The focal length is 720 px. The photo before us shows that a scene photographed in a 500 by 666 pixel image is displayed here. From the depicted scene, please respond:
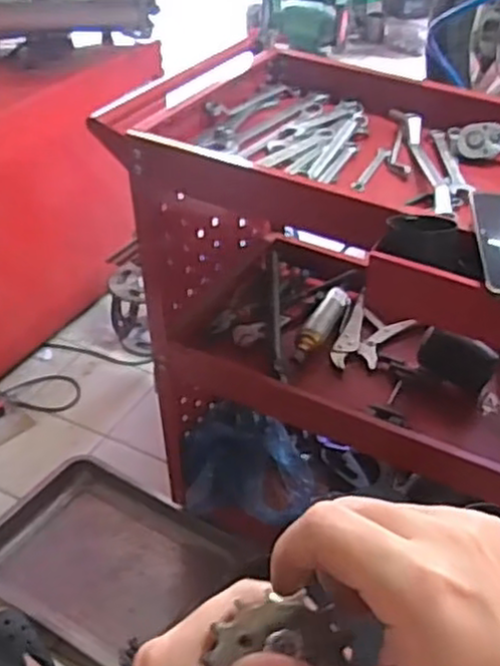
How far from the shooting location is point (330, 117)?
0.955 m

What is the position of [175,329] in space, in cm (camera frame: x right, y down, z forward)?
(-10.0, -0.3, 98.8)

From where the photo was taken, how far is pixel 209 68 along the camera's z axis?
100.0 cm

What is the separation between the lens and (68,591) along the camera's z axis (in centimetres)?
112.3

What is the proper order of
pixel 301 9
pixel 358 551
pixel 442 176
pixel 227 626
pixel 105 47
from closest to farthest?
pixel 358 551
pixel 227 626
pixel 442 176
pixel 105 47
pixel 301 9

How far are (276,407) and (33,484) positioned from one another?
548mm

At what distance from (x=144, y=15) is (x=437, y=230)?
105.0 centimetres

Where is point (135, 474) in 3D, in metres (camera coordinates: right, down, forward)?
(-0.204, 0.254, 1.288)

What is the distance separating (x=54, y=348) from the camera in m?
1.594

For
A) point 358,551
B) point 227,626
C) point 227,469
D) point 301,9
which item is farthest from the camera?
point 301,9

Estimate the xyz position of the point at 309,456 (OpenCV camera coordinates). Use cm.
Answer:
(9.8, 20.4, 116.9)

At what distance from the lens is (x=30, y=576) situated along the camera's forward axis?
3.758ft

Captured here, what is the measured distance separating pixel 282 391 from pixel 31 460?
60.3cm

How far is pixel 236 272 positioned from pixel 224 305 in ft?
0.212

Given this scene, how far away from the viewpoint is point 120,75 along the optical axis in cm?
153.1

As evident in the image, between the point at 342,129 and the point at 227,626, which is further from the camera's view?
the point at 342,129

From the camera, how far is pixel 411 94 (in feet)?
3.114

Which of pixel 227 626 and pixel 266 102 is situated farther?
pixel 266 102

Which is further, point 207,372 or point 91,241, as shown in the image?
point 91,241

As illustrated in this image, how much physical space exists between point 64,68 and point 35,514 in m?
0.857

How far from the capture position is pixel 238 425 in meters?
1.168

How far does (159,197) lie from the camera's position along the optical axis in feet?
2.985

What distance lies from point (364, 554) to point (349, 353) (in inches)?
32.71
